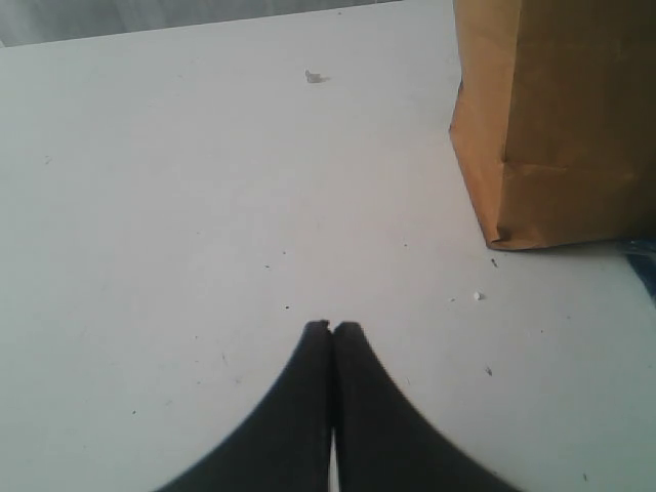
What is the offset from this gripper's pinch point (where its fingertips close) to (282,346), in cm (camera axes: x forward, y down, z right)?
(16.4, 3.8, -2.6)

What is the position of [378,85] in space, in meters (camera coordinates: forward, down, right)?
(0.506, -0.138, 0.053)

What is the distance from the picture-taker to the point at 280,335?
0.952ft

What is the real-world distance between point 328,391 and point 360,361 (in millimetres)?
10

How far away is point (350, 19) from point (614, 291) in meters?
0.481

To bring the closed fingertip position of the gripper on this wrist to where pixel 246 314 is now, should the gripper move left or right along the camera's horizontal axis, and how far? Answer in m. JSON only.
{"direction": "left", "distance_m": 0.050}

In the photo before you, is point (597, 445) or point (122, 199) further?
point (122, 199)

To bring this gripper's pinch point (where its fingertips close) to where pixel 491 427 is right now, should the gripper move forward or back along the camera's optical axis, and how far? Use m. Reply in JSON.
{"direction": "forward", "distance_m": 0.119}

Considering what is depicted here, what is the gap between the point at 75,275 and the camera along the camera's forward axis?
34.6cm

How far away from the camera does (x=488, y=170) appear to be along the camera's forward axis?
311mm

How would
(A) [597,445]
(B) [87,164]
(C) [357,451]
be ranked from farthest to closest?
(B) [87,164] > (A) [597,445] > (C) [357,451]

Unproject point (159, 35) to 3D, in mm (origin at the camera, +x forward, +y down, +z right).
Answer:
(674, -249, -220)

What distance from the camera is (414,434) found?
0.073m

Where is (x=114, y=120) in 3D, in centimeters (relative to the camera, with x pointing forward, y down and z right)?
(50.7, -10.3, -21.1)

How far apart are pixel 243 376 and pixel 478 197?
19.2 centimetres

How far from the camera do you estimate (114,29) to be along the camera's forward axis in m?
0.763

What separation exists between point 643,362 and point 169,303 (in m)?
0.265

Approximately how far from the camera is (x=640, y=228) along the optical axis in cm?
30.5

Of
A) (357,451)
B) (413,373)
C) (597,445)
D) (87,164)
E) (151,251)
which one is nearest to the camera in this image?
(357,451)

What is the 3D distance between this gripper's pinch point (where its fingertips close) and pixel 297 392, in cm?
3.6

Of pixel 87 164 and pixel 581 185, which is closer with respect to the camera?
pixel 581 185

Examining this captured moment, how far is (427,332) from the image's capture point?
0.282 m

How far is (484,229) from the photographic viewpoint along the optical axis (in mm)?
330

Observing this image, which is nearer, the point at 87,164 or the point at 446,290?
the point at 446,290

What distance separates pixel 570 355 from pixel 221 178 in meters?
0.280

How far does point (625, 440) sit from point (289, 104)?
0.383 meters

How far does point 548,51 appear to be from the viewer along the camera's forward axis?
23.0 centimetres
